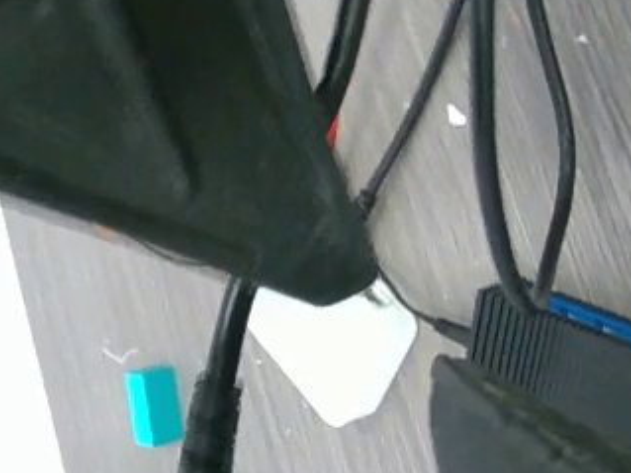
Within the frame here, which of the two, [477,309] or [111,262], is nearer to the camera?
[477,309]

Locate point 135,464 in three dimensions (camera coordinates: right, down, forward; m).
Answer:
(-0.137, 0.172, 0.628)

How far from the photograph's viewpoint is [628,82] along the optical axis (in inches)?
12.45

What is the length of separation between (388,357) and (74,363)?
35.9cm

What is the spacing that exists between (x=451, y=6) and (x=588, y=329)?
14.3 centimetres

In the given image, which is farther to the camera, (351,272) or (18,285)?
(18,285)

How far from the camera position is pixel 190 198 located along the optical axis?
0.131m

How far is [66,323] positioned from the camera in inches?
27.13

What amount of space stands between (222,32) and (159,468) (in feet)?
1.717

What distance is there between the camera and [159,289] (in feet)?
1.869

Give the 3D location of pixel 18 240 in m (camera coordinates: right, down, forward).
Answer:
(-0.269, 0.003, 0.746)

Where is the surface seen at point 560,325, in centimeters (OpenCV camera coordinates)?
(8.5, 3.2, 31.6)

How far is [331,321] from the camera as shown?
1.444ft

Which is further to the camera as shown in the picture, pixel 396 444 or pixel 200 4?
pixel 396 444

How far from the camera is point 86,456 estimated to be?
27.20 inches

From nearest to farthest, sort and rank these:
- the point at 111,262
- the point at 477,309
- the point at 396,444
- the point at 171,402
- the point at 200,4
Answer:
the point at 200,4 < the point at 477,309 < the point at 396,444 < the point at 171,402 < the point at 111,262

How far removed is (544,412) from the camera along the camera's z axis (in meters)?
0.113

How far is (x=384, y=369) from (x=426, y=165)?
10.2cm

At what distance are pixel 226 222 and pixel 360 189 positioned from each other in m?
0.288

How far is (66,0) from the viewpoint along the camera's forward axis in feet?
0.380

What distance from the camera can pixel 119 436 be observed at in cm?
64.1

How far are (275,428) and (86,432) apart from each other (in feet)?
0.851

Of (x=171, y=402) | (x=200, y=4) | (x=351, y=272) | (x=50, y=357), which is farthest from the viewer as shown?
(x=50, y=357)
